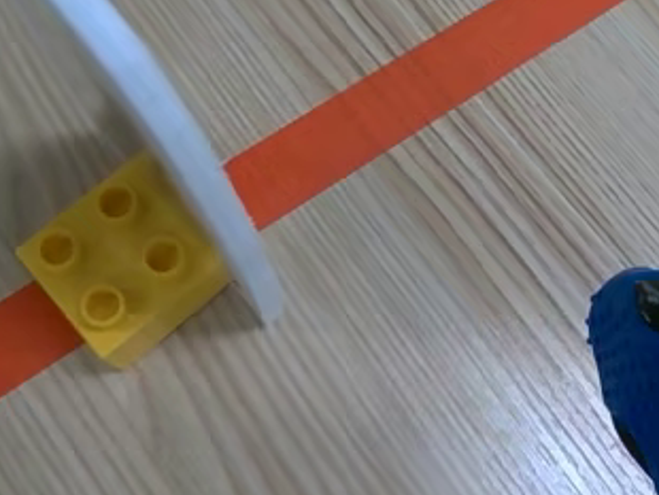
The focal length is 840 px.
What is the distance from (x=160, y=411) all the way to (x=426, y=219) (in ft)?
0.259

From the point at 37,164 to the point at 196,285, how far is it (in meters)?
0.059

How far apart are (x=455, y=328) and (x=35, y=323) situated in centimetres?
10.0

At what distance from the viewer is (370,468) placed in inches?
7.44

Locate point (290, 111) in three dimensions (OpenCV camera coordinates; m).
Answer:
(-0.010, -0.035, 0.217)

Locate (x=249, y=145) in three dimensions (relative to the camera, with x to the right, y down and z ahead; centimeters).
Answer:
(-2.0, -2.6, 21.3)

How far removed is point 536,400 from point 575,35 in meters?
0.101

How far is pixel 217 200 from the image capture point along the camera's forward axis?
5.09 inches

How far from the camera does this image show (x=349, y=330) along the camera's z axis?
19.9 centimetres

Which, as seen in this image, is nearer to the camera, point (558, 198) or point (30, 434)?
point (30, 434)

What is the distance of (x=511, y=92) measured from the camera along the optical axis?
22.0 centimetres

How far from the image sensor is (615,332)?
0.362 ft

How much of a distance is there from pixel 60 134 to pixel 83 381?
0.063m

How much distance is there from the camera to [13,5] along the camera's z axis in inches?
8.82

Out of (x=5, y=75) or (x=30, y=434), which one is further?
(x=5, y=75)

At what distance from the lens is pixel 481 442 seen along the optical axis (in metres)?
0.191

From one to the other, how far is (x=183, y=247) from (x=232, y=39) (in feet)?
0.229

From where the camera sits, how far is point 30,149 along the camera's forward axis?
0.693 ft

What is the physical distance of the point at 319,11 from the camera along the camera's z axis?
226 millimetres

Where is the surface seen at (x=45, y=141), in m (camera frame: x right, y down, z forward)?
(-0.071, -0.027, 0.212)
